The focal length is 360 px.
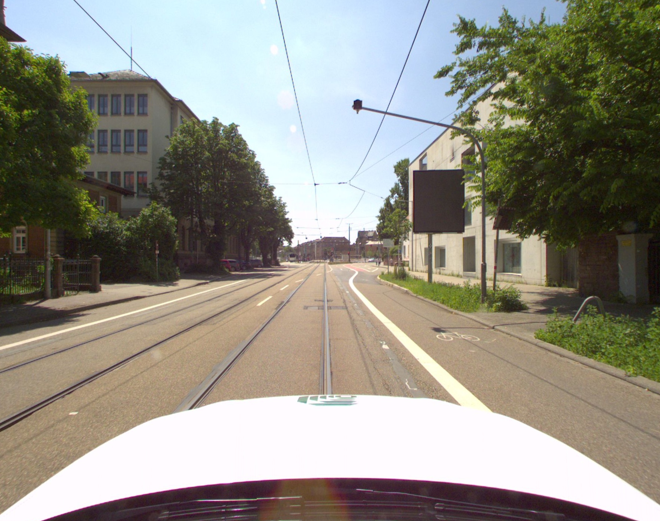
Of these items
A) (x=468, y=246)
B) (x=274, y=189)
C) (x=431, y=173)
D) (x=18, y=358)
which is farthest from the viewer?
(x=274, y=189)

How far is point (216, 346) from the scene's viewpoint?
640 centimetres

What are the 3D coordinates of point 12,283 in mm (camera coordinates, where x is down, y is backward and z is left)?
(923, -14676, 13070)

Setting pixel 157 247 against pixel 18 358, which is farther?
pixel 157 247

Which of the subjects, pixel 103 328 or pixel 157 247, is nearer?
pixel 103 328

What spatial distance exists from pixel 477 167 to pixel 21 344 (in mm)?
13856

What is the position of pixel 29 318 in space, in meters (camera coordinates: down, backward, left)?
(1.63, -10.14, 8.52)

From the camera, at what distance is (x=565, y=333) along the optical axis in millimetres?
6684

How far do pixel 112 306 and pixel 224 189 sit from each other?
83.2 ft

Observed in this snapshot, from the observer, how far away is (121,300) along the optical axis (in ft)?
48.7

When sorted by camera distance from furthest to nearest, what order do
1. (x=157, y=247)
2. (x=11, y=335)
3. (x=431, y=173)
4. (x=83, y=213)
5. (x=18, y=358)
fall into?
(x=157, y=247), (x=431, y=173), (x=83, y=213), (x=11, y=335), (x=18, y=358)

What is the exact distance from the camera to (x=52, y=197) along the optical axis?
12133 mm

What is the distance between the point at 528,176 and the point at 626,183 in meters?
2.70

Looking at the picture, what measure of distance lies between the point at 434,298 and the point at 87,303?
1304 cm

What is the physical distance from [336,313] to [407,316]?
198 cm

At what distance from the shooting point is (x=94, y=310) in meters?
12.6

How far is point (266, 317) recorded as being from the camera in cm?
968

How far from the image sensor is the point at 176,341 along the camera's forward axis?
6.71 metres

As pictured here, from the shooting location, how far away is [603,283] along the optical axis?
11962mm

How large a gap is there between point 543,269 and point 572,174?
32.4ft

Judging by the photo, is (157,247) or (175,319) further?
(157,247)

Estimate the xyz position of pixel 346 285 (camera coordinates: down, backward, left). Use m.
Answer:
(1.41, -21.07, -0.92)

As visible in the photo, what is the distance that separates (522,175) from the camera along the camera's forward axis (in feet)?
35.3
